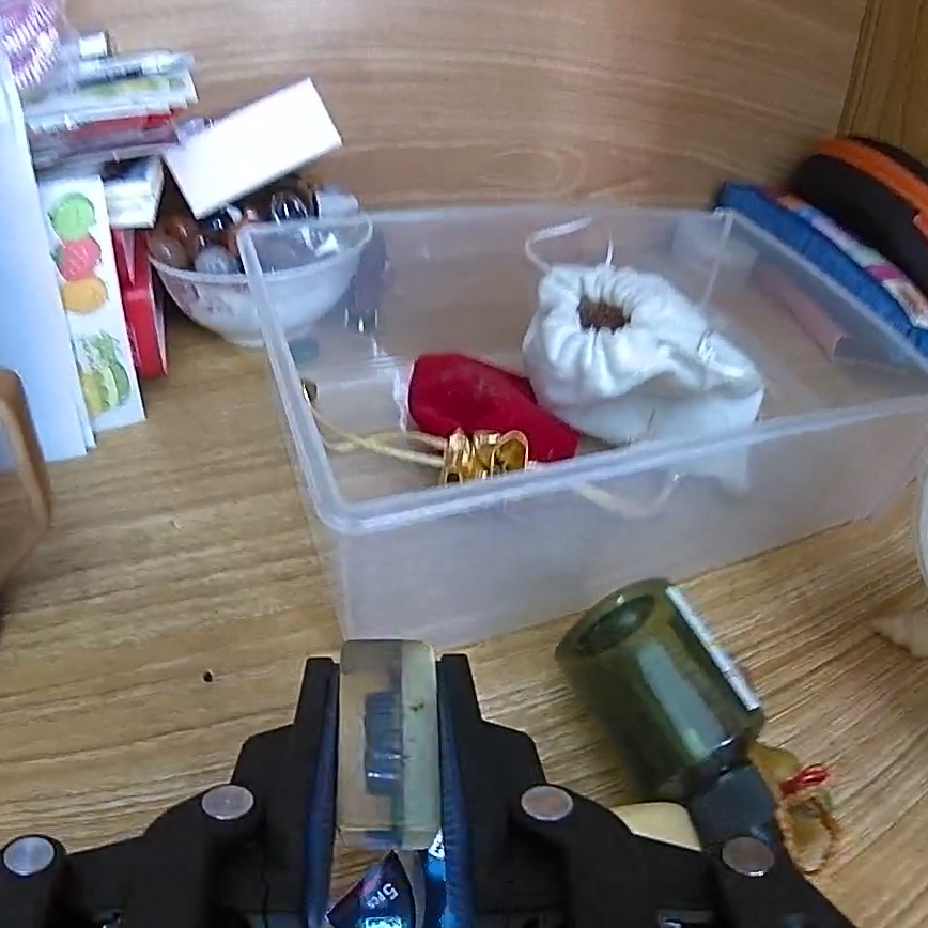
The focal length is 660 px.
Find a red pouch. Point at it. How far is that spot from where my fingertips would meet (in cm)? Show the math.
Where the fingertips would meet: at (389, 684), depth ≈ 13.1 cm
Red pouch: at (453, 391), depth ≈ 24.7 cm
Forward = object depth - fingertip depth = 24.7 - 13.1 = 11.6 cm
Right of the fingertips ≈ 2.4 cm
Down from the fingertips ≈ -8.1 cm
Distance = √(forward² + right² + down²) = √(11.6² + 2.4² + (-8.1)²) = 14.4 cm
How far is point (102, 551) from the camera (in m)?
0.218
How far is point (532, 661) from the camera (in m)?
0.197
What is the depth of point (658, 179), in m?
0.387
